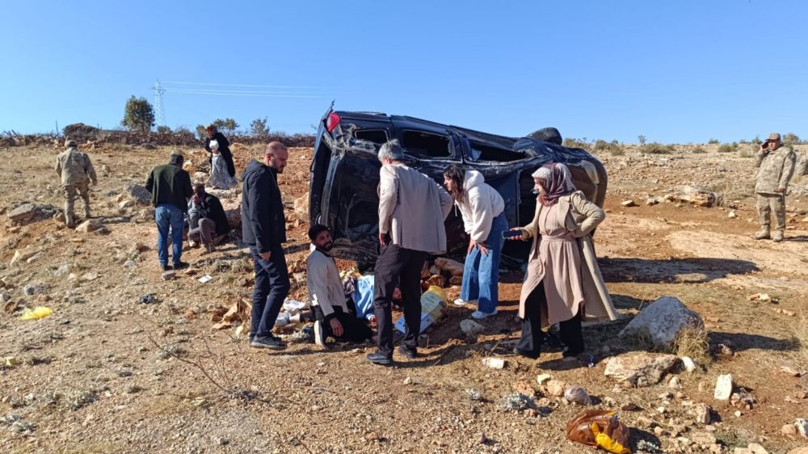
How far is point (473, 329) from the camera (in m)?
4.96
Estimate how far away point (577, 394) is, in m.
3.66
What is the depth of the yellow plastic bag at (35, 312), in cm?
615.6
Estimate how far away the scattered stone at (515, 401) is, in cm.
356.8
